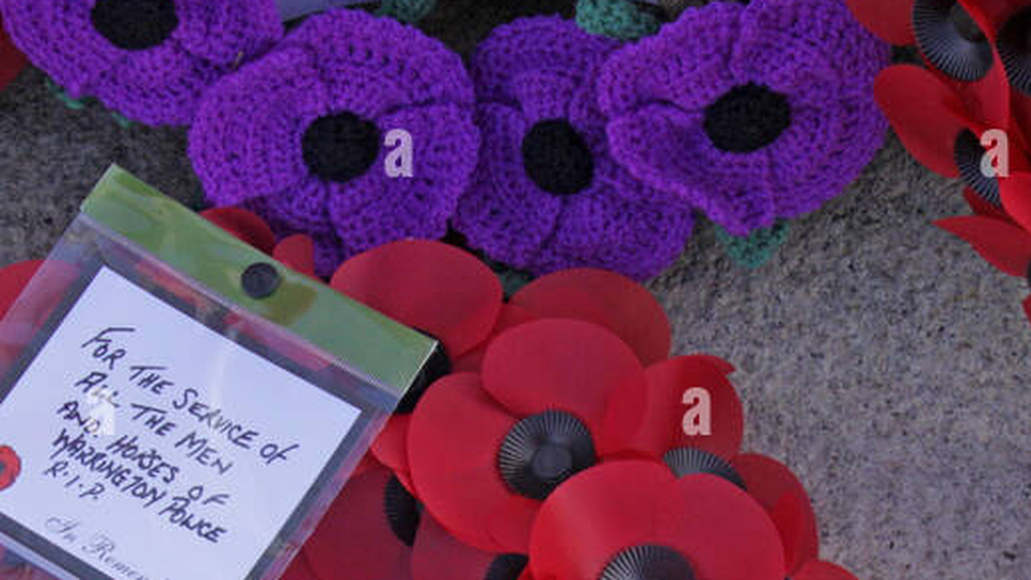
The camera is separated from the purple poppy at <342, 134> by 1169 mm.
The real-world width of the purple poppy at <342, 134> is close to 94 mm.
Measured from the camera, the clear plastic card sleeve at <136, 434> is 1149 mm away.
